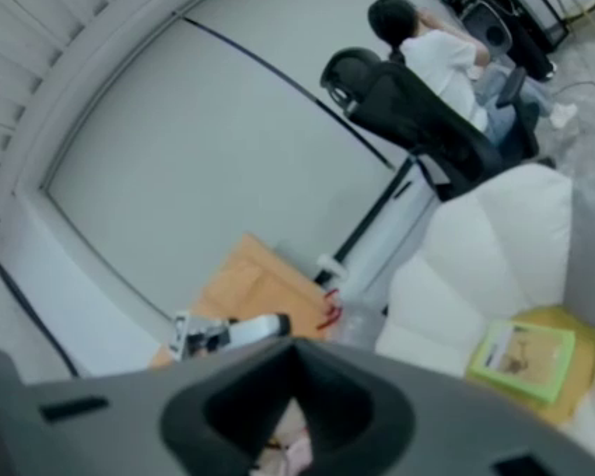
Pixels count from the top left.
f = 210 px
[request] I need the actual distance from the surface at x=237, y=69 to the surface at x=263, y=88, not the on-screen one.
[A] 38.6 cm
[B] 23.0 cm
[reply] B
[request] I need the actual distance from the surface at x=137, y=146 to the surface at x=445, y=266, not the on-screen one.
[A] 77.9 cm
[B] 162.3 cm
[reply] B
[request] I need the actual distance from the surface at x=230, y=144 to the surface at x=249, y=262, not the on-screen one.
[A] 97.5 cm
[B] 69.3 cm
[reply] B
